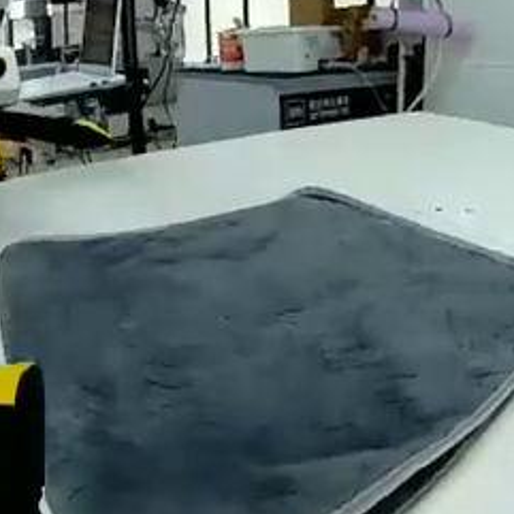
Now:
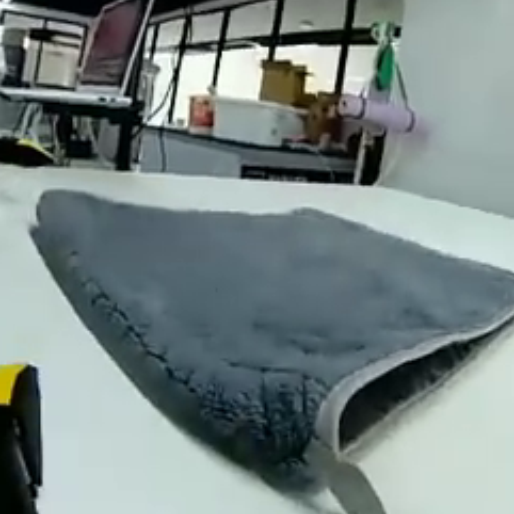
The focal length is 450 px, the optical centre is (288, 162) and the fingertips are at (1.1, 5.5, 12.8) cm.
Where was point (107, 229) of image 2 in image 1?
[64, 292]
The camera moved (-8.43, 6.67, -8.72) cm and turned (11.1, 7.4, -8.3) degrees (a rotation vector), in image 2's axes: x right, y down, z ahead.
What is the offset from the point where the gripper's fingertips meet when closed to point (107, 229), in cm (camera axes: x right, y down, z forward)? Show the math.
Match in image 1: (64, 292)
Lens distortion: too large to triangulate
Estimated depth ~ 31.4 cm
Right of the camera ~ -13.5 cm
Down from the camera ~ 5.0 cm
Offset = (right, down, depth) - fingertips = (-13.5, 5.0, 31.4) - (1.1, 5.5, 12.8) = (-14.6, -0.5, 18.6) cm
Is that point where the fingertips would close? no
